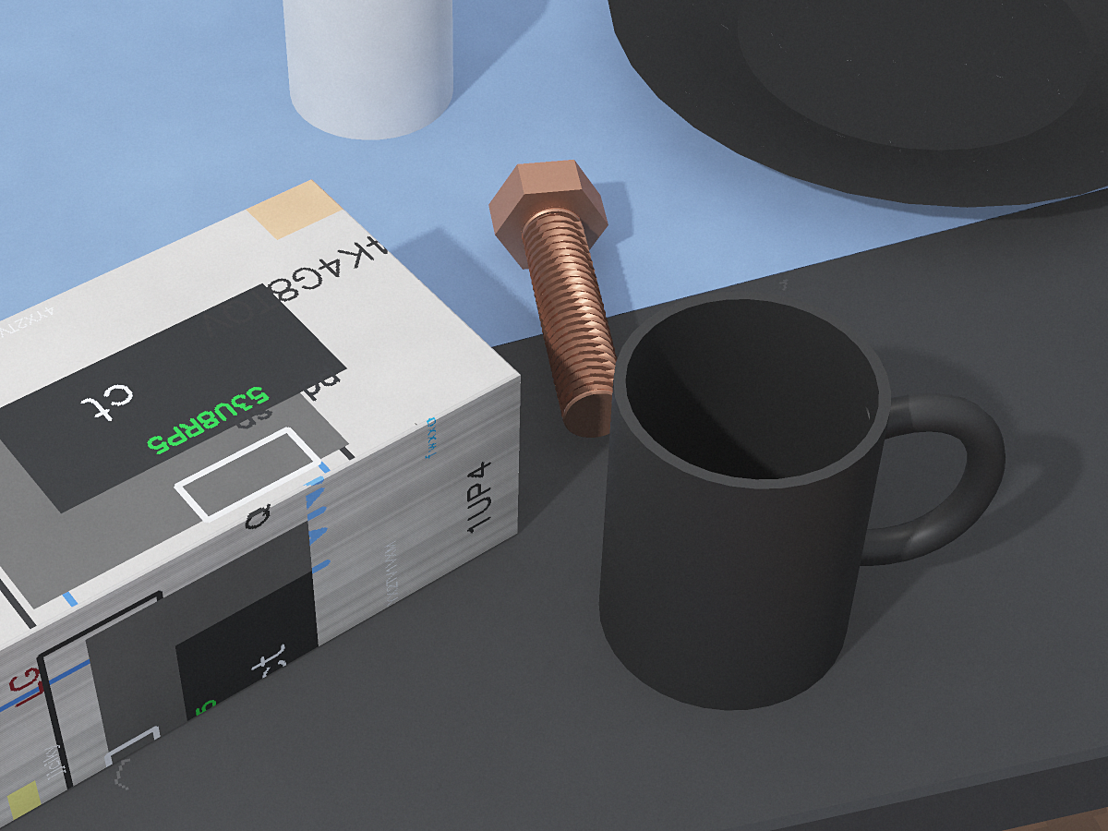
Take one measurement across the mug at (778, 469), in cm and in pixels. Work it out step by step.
True size ≈ 10.9 cm
Edges: (645, 683), (861, 336)
Size in the image = √((861 - 645)² + (683 - 336)²) = 409 px
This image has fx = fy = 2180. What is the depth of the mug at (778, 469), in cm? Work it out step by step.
Depth = focal length · true size / size in the image = 2180 · 10.9 / 409 = 58.1 cm
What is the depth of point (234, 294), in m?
0.586
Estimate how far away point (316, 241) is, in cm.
60.2
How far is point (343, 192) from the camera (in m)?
0.716
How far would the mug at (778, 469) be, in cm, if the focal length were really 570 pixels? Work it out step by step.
Depth = focal length · true size / size in the image = 570 · 10.9 / 409 = 15.2 cm
